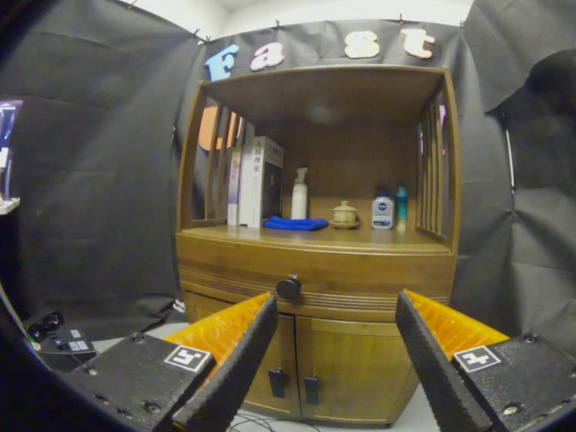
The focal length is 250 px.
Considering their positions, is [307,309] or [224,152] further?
[224,152]

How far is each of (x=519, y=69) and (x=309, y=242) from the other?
0.998m

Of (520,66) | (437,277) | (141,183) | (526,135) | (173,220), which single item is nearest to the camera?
(437,277)

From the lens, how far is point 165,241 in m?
1.366

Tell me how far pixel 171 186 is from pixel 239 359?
56.54 inches

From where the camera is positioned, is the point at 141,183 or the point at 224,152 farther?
the point at 141,183

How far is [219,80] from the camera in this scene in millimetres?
507

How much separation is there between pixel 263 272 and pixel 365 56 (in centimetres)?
123.2

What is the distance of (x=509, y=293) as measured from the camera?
641 mm

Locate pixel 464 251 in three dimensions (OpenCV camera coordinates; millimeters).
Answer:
(705, 184, 821)

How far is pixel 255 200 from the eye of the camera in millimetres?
666

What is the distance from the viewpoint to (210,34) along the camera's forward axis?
1.398 meters

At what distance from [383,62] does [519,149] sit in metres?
0.809

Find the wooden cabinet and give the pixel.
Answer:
[315, 240]

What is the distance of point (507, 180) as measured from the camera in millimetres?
716

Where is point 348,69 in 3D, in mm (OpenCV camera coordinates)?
(112, -353, 426)

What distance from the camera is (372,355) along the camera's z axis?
0.389 meters

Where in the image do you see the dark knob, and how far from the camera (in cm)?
[288,288], 39.8 cm

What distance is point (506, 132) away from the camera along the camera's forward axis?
697mm
